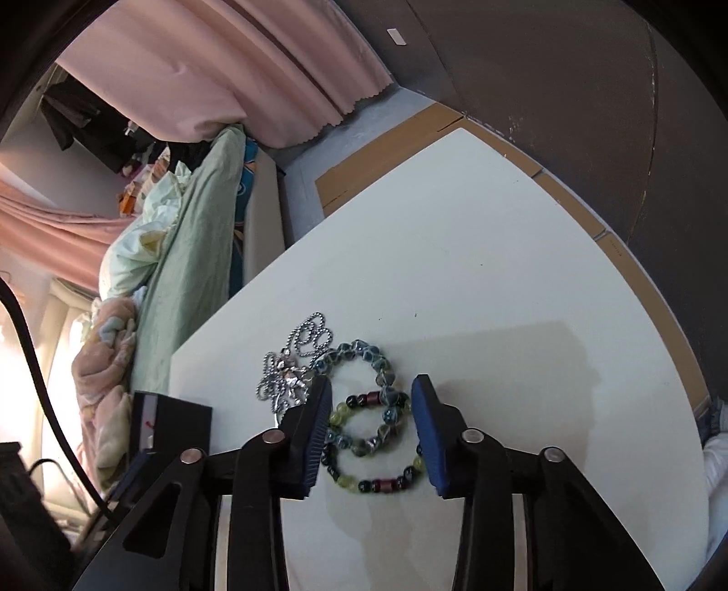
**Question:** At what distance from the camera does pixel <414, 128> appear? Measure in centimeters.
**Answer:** 94.8

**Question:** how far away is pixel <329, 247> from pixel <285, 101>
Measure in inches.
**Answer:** 54.2

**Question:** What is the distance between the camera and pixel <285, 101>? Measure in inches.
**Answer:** 41.9

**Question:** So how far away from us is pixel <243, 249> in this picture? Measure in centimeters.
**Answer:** 69.7

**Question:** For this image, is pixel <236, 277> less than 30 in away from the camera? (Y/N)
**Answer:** Y

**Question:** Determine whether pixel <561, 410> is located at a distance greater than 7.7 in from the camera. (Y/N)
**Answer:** N

